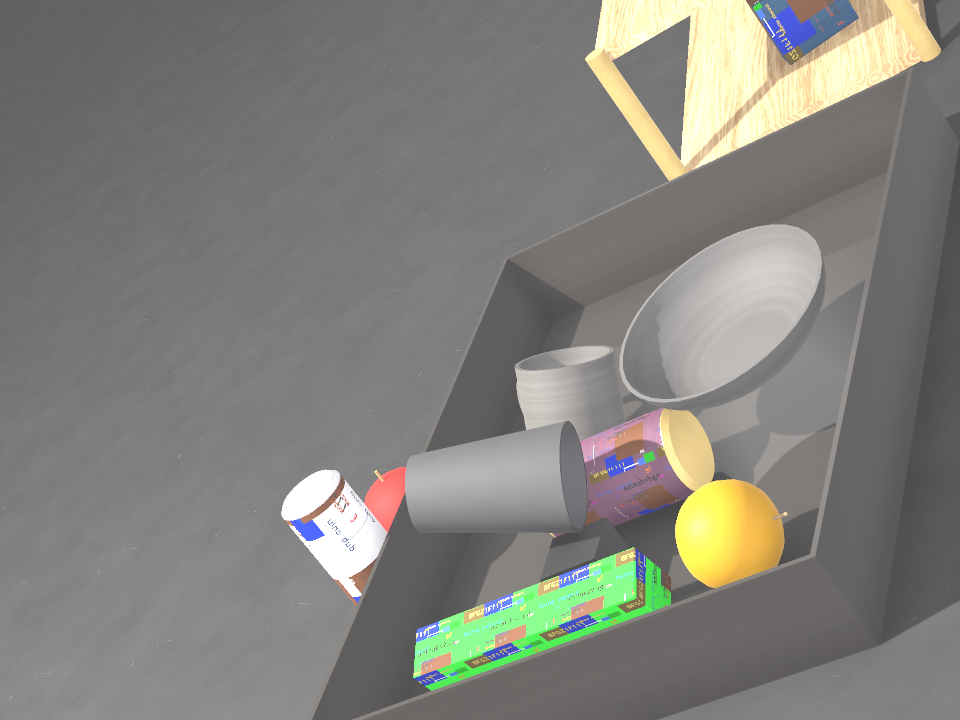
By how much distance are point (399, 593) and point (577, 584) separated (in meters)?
0.203

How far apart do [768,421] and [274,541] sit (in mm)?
544

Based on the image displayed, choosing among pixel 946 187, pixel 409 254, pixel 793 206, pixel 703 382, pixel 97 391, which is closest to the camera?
pixel 703 382

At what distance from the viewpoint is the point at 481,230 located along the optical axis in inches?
93.34

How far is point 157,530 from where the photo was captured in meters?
2.256

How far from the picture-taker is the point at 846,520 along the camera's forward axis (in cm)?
144.1

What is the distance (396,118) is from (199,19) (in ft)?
3.947

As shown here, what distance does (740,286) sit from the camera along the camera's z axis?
1732mm

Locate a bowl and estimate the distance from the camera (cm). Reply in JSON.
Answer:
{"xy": [725, 319], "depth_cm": 173.0}

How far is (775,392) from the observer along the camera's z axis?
5.685ft

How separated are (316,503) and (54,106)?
251.1 cm

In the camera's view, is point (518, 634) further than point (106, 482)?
No

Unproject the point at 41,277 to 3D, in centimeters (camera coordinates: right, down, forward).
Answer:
(-60.0, -11.3, 324.9)

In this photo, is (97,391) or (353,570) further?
(97,391)

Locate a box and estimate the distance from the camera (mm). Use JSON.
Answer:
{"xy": [539, 618], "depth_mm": 1583}

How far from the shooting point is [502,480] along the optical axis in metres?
1.608

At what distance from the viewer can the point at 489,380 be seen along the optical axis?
195.2 centimetres

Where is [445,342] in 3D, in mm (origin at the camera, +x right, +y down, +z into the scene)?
(-32, -16, 2195)

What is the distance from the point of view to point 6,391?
2.920 metres
